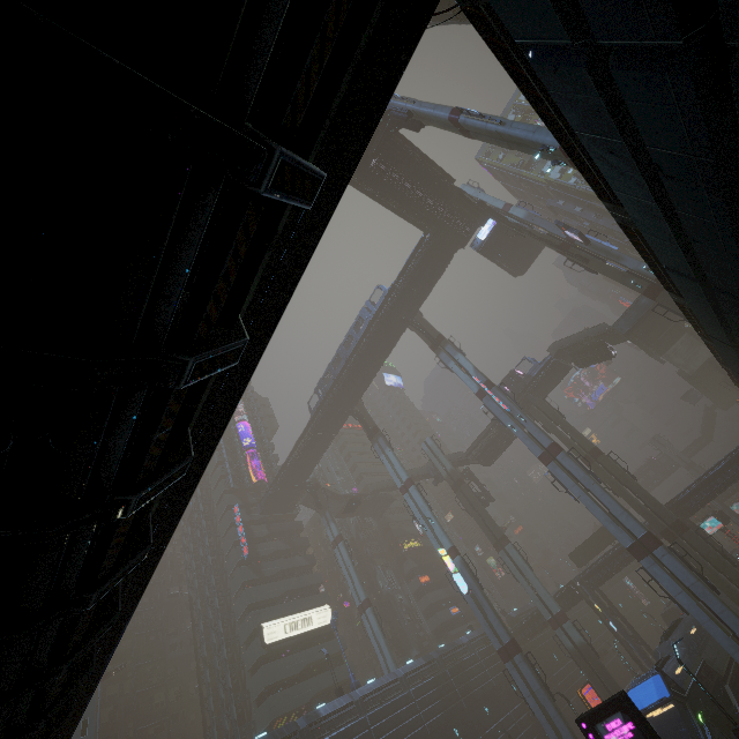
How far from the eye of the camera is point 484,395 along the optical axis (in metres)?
39.0

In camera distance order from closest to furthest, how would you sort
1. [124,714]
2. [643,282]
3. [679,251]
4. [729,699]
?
[679,251] < [729,699] < [643,282] < [124,714]

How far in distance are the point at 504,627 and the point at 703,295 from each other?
1428 inches

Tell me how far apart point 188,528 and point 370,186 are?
60.0m

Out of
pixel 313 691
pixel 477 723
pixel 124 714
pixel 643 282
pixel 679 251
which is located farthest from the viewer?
pixel 124 714

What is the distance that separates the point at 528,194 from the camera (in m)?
61.8

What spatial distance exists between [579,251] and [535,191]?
1145 inches

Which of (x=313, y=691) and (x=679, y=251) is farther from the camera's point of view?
(x=313, y=691)

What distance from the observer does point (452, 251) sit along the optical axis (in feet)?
142

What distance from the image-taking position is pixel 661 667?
23516mm

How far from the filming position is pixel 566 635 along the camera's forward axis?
127 ft

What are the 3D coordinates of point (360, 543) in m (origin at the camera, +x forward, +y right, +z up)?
(65.94, -1.55, -31.01)

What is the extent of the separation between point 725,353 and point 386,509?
2523 inches

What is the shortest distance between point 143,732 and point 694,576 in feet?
236

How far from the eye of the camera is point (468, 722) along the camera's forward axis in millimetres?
38250

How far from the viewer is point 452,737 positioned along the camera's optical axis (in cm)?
3625

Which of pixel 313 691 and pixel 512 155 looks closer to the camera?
pixel 313 691

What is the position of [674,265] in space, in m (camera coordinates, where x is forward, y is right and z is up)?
(7.04, 5.82, 1.99)

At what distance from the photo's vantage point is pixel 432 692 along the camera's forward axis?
3859 centimetres

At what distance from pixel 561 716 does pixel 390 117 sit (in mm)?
49000

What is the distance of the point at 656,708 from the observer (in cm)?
2078

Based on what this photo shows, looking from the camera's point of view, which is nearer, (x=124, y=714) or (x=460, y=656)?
(x=460, y=656)

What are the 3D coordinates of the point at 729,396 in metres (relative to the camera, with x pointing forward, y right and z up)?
(75.75, 73.74, -5.56)
